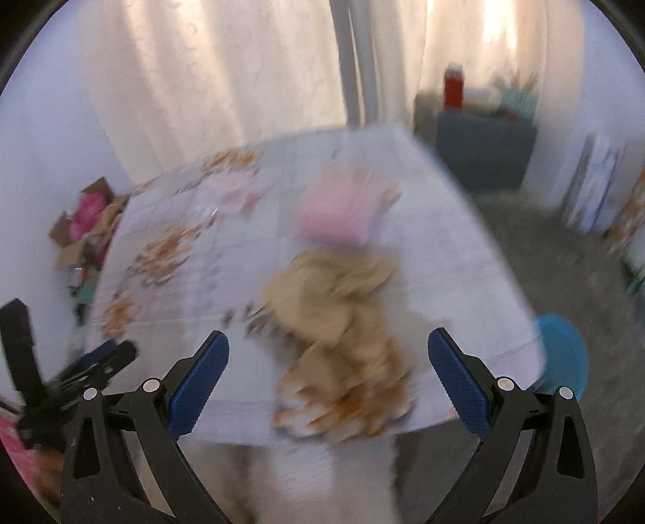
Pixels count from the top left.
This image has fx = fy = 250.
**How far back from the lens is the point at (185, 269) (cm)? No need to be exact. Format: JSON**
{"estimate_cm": 30}

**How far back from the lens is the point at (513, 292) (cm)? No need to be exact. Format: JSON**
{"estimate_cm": 21}

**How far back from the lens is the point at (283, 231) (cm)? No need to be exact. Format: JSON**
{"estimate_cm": 31}

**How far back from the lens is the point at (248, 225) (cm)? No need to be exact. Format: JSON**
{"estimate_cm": 33}

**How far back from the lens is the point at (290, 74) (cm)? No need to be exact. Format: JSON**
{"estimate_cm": 75}

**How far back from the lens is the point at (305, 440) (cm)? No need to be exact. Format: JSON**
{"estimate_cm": 16}

